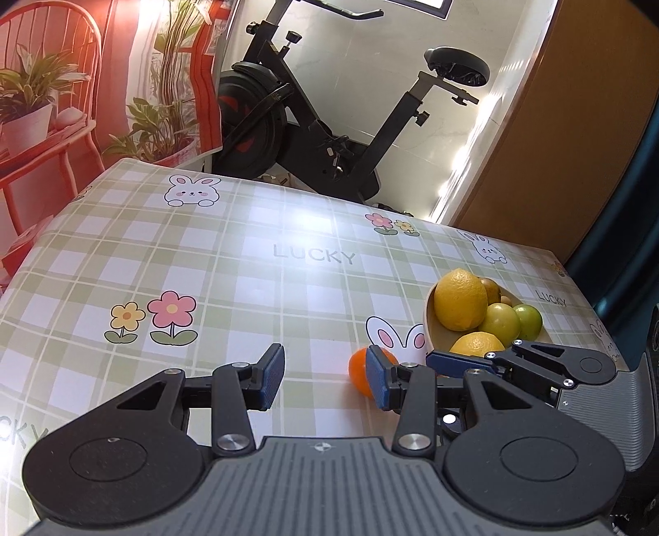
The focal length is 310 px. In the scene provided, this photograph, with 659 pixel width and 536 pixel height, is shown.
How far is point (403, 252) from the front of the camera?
37.5cm

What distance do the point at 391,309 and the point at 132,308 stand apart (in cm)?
23.5

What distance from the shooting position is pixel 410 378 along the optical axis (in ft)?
0.306

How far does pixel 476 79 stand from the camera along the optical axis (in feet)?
2.200

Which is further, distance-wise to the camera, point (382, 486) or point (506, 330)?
point (506, 330)

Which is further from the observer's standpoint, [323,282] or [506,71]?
[506,71]

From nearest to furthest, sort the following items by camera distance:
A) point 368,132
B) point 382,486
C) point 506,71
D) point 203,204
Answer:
point 382,486 < point 203,204 < point 506,71 < point 368,132

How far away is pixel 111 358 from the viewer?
0.584 ft

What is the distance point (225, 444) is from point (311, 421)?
14.9 centimetres

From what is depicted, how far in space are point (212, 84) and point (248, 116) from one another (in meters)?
0.187

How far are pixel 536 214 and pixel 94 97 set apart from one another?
108.2cm

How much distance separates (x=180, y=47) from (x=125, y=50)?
0.749 feet

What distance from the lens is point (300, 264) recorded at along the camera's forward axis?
306 mm

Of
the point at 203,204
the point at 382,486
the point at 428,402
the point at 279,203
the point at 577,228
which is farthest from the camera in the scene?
the point at 577,228

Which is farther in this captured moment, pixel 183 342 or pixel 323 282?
pixel 323 282

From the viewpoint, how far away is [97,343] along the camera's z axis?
181mm

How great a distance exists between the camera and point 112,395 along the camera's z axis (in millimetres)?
160

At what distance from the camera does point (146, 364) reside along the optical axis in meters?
0.186

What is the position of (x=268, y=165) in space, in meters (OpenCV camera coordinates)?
(-0.214, -0.435, 1.109)

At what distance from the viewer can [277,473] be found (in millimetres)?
50

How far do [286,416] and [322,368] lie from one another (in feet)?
0.162

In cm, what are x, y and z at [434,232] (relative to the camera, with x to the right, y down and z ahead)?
(16.7, -7.0, 44.3)

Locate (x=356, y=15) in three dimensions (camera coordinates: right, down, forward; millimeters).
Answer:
(119, -969, 818)
